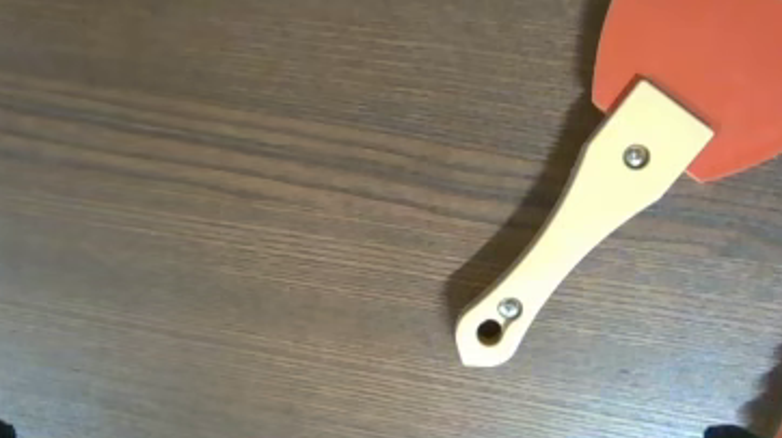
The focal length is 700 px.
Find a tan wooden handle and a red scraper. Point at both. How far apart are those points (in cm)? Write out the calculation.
Tan wooden handle: pixel (649, 139), depth ≈ 26.5 cm
Red scraper: pixel (726, 74), depth ≈ 26.1 cm
Offset across the image ≈ 3.7 cm
Depth offset = 26.5 - 26.1 = 0.4 cm
Straight-line distance = sqrt(offset across the image^2 + depth offset^2) = sqrt(3.7^2 + 0.4^2) = 3.7 cm
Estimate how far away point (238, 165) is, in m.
0.31
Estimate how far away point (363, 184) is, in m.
0.30
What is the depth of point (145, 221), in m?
0.32
